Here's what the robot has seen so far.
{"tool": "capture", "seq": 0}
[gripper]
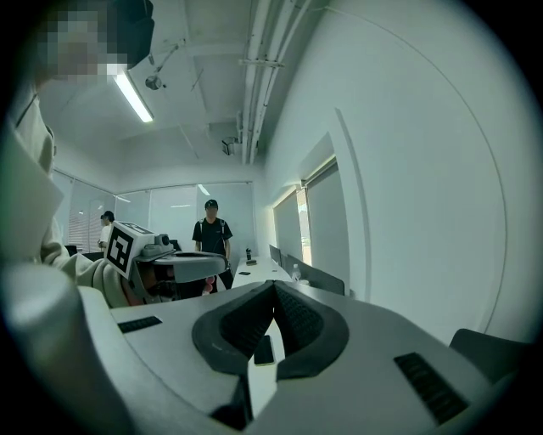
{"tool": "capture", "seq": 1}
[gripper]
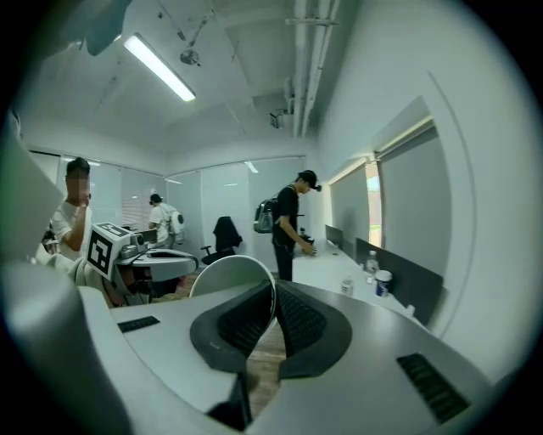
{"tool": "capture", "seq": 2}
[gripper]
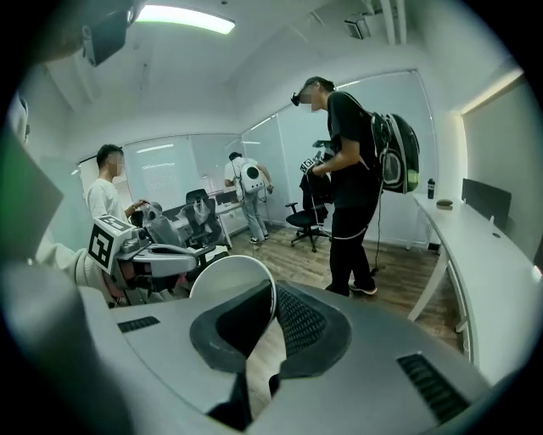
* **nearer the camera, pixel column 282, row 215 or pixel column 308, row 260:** pixel column 308, row 260
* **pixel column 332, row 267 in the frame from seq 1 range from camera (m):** 1.07
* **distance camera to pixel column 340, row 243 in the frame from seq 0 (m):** 0.87
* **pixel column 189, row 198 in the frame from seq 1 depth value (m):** 2.70
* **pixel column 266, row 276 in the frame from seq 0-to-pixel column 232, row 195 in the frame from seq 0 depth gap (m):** 1.39
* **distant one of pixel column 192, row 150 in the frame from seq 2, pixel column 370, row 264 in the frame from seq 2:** pixel column 192, row 150 in the frame from seq 2
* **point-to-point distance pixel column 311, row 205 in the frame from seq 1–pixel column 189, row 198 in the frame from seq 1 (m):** 2.73
